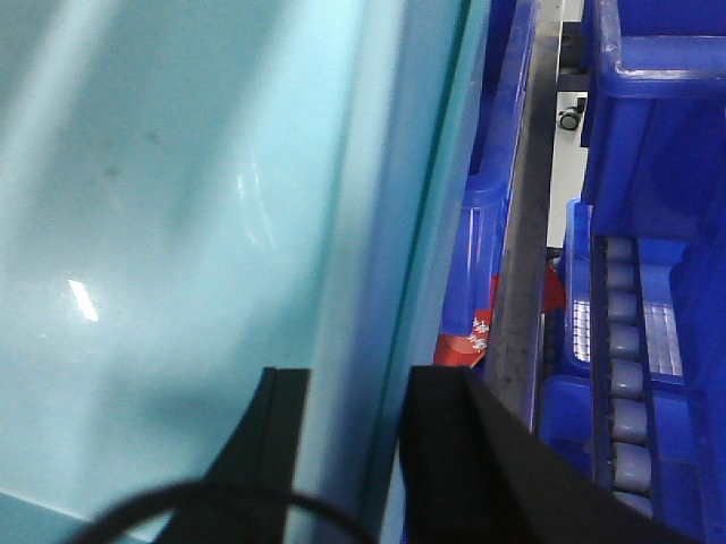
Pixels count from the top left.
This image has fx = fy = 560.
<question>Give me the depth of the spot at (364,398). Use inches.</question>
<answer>3.9 inches</answer>
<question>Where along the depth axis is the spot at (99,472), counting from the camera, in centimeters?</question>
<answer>20.1 centimeters</answer>
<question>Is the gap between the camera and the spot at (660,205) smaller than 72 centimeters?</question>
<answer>yes</answer>
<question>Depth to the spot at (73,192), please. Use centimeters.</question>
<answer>20.7 centimeters</answer>
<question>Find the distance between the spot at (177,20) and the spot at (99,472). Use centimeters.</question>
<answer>16.5 centimeters</answer>
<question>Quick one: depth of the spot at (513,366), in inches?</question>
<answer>15.5 inches</answer>
